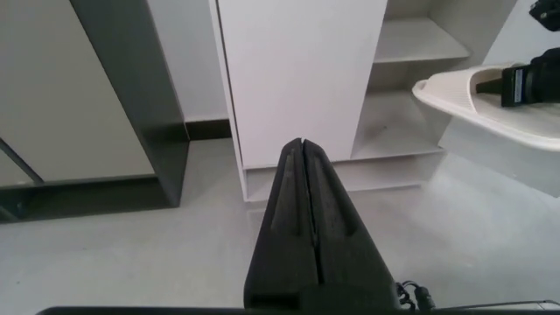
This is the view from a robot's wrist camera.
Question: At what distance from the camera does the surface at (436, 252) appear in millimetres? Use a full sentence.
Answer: The camera sees the surface at (436, 252) at a depth of 662 millimetres.

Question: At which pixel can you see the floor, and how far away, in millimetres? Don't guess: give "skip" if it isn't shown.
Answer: (131, 262), 639 millimetres

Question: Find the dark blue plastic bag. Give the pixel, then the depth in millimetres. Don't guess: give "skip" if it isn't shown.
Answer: skip

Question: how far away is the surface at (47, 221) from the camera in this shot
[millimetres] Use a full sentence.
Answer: The image puts the surface at (47, 221) at a depth of 706 millimetres.

